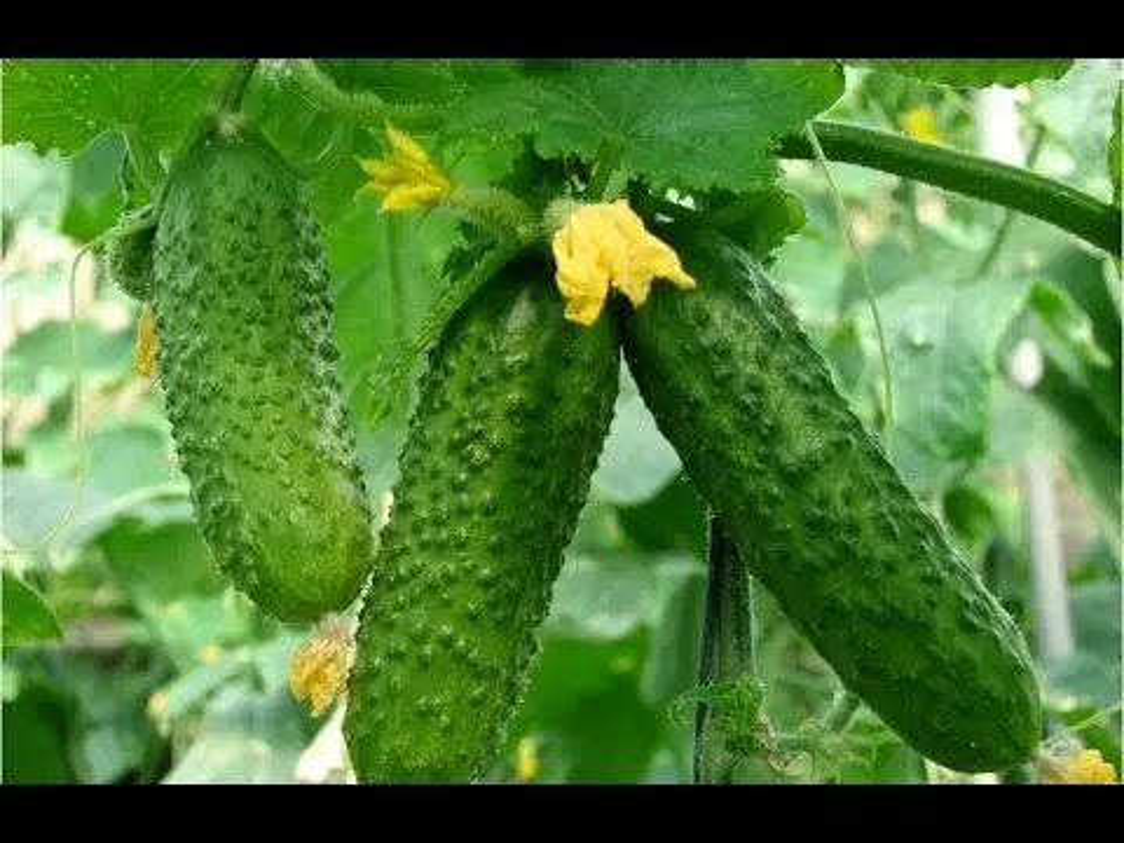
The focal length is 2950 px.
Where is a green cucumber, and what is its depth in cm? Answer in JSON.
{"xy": [827, 511], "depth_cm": 52.7}
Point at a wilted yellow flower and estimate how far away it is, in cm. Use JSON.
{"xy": [610, 258], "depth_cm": 51.4}
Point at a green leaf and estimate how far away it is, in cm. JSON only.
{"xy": [661, 115], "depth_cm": 53.7}
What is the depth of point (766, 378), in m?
0.539
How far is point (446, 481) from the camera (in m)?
0.532
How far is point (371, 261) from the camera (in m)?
0.690
